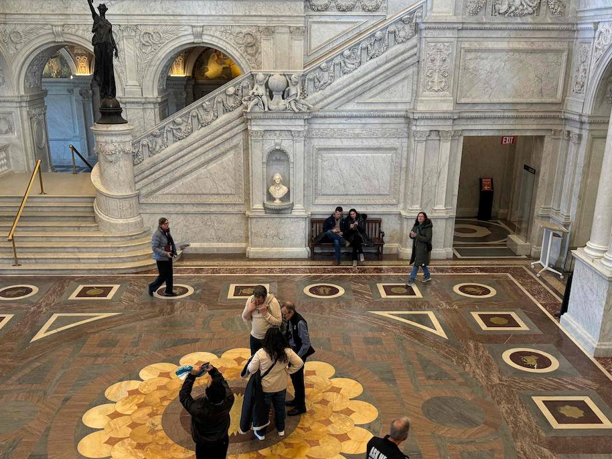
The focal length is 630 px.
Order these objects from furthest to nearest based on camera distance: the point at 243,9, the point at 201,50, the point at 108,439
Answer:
the point at 201,50 → the point at 243,9 → the point at 108,439

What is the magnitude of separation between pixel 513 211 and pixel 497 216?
83 centimetres

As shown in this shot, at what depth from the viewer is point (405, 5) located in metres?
16.8

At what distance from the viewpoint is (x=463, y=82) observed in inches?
540

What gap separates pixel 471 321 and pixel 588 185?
4.91 metres

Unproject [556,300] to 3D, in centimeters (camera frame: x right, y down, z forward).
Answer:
(481, 137, 1207)

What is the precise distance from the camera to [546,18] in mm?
13513

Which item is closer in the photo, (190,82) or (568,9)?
(568,9)

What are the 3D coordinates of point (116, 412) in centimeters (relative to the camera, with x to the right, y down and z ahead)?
(-247, 237, 798)

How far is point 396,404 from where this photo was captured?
8.22 meters

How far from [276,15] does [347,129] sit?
4.55 metres

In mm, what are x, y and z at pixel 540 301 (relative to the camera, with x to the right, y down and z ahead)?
(4453, 1385, 11961)

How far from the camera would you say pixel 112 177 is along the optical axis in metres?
13.9

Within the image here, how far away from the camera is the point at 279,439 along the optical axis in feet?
24.3

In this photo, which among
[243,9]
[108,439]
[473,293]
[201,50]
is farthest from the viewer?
[201,50]

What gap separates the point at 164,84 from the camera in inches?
697

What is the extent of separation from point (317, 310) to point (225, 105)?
5.45 metres

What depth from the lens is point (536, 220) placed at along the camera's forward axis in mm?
14674

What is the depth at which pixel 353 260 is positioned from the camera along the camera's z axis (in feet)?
46.0

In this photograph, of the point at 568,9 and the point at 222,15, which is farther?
the point at 222,15

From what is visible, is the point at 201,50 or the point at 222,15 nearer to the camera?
the point at 222,15

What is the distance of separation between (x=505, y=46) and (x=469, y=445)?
9.19m

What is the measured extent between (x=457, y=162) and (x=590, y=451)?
25.9ft
